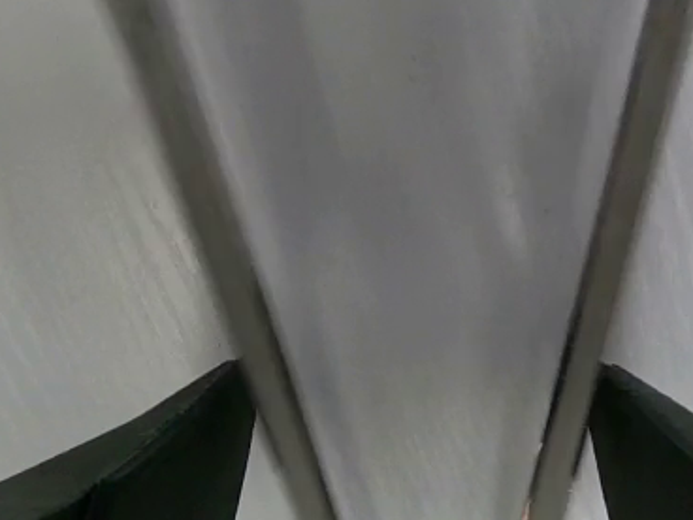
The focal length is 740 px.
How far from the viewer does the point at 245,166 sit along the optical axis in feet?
0.456

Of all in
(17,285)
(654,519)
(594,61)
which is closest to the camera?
(654,519)

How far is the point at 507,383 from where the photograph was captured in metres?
0.149

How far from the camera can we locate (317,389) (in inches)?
5.99

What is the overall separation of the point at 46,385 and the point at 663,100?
0.133 m

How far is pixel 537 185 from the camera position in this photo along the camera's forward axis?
0.136 metres

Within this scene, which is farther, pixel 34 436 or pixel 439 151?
pixel 34 436

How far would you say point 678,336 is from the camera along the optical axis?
14.4cm

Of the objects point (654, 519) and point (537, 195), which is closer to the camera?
point (654, 519)

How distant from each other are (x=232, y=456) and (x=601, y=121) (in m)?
0.092

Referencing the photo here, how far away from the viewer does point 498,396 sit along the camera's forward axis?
15.0cm

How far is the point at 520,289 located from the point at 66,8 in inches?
3.77

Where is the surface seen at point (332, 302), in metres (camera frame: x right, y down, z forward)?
(-0.002, 0.008, 0.146)

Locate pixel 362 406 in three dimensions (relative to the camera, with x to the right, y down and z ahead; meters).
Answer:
(0.004, 0.030, 0.153)

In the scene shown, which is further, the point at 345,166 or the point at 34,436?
the point at 34,436

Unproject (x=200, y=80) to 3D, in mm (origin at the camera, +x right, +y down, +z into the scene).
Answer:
(-25, -32, 135)

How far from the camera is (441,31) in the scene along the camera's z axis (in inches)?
5.10

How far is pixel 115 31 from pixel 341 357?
0.072 meters

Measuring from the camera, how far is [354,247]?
5.61 inches

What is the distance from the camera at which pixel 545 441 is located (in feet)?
0.501

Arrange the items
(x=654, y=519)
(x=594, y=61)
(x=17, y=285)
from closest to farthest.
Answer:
1. (x=654, y=519)
2. (x=594, y=61)
3. (x=17, y=285)

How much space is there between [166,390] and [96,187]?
43 mm
